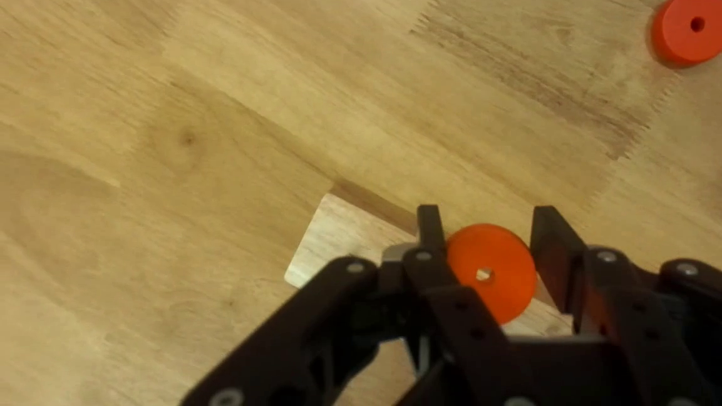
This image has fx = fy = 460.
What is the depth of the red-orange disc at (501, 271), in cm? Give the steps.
Real size ≈ 3.8 cm
Opposite edges: (461, 228), (530, 303)
Size in pixels = sqrt((530 - 461)^2 + (303 - 228)^2) = 102 px
Depth = focal length * real size / size in pixels = 460 * 3.8 / 102 = 17.1 cm
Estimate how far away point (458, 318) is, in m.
0.09
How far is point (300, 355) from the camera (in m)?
0.09
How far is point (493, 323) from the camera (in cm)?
9.2
